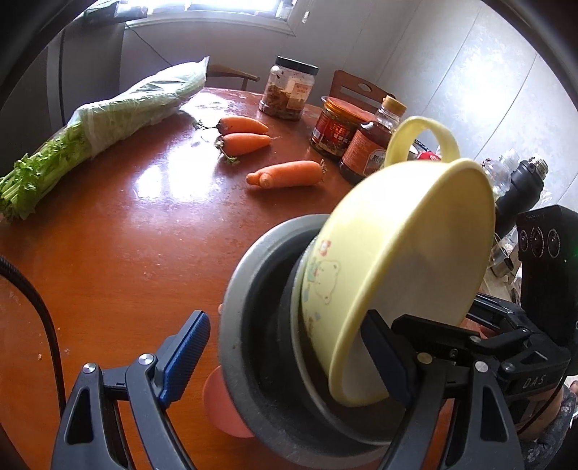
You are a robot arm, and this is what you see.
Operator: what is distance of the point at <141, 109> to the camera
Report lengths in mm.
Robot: Roughly 211 millimetres from the viewpoint.
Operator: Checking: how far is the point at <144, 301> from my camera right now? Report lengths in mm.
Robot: It's 140 millimetres away.
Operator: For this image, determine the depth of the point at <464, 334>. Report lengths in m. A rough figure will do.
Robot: Somewhere near 0.08 metres.
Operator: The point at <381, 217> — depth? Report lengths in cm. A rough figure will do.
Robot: I'd estimate 5 centimetres.
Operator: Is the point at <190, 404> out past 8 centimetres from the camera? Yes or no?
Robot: yes
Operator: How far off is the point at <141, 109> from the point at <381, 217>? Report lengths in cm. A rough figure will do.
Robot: Roughly 34 centimetres in a straight line.
